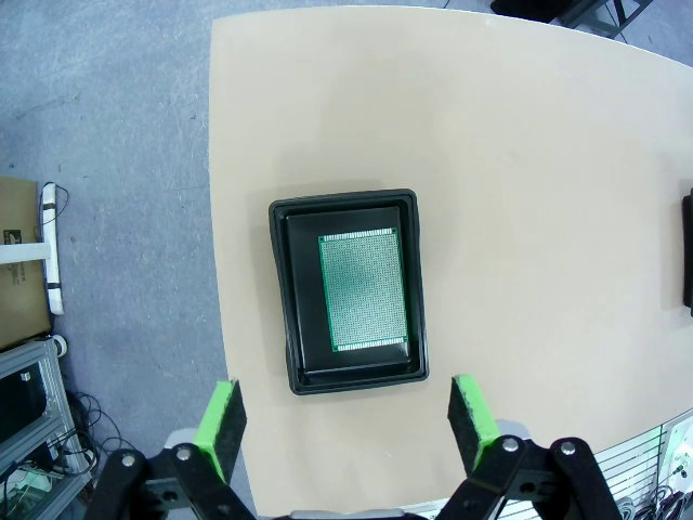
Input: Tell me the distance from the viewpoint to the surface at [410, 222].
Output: Around 0.363 m
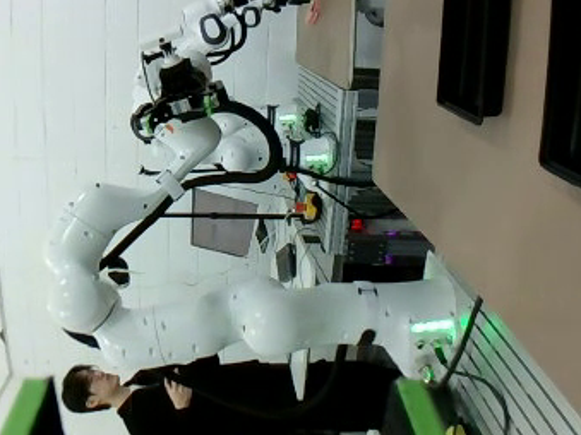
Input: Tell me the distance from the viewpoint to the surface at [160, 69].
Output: Around 0.950 m
